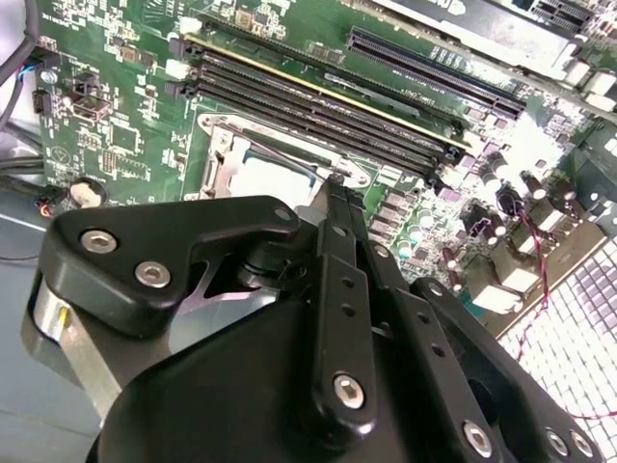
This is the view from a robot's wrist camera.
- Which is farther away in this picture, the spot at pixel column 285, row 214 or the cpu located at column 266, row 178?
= cpu located at column 266, row 178
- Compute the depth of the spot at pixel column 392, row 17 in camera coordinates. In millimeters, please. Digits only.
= 110
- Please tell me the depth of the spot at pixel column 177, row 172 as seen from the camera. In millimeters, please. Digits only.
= 234
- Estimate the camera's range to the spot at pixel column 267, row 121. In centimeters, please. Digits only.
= 20.7
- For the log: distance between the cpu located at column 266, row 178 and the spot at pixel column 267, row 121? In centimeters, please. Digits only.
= 3.3
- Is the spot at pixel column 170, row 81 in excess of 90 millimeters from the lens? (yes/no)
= Yes
